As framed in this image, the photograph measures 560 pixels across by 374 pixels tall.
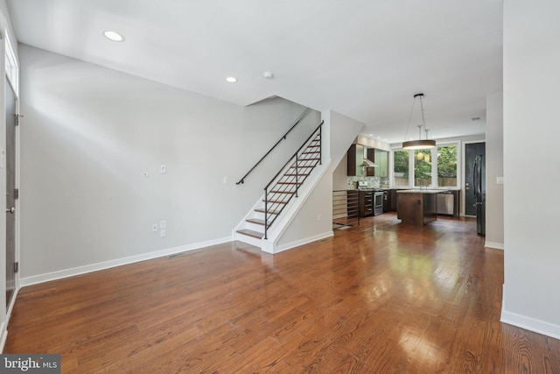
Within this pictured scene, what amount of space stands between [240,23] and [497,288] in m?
3.86

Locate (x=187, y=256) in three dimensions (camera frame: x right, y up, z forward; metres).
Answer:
(-1.45, -1.08, 3.73)

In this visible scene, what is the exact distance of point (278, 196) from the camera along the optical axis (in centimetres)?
512

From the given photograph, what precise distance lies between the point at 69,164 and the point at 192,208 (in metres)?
1.72

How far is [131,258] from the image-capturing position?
3.45 metres

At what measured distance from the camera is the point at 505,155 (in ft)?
6.53

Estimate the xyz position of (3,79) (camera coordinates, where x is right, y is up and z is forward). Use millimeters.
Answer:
(-2041, 793, 1756)

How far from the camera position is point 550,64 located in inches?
70.9

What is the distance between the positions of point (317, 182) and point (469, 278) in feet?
8.77

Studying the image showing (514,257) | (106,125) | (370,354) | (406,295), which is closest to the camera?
(370,354)

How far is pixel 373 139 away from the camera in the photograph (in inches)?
334

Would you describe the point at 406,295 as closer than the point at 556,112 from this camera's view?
No

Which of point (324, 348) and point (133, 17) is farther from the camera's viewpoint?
point (133, 17)

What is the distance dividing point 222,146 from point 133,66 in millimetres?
1779

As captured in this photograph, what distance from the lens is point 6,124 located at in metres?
2.17

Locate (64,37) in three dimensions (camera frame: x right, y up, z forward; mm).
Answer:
(-2309, 1602, 2551)

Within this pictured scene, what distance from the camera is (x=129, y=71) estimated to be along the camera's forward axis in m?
3.30

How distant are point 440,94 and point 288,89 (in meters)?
2.60

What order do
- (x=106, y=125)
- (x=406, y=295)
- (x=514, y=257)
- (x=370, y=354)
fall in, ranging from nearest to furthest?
(x=370, y=354), (x=514, y=257), (x=406, y=295), (x=106, y=125)

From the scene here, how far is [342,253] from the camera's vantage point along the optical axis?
389cm

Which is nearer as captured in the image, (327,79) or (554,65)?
(554,65)

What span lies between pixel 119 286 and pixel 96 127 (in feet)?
6.69

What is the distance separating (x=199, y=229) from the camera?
418 centimetres
